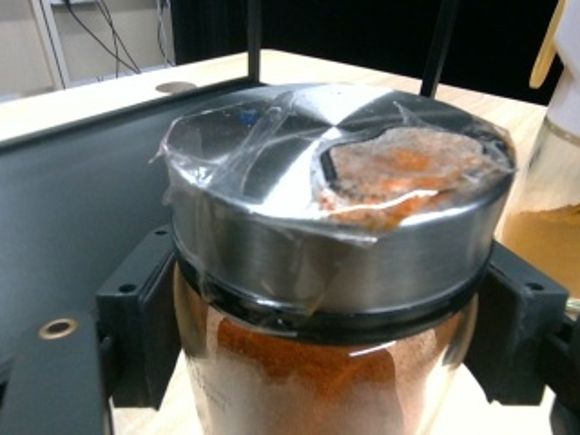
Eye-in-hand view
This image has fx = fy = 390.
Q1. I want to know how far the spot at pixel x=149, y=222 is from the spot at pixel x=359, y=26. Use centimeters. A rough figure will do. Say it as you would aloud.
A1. One hundred thirteen centimetres

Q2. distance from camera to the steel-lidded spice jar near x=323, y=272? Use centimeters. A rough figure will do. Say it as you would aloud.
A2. Five centimetres

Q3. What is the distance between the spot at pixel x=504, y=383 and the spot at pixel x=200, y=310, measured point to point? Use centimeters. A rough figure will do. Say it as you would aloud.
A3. Six centimetres

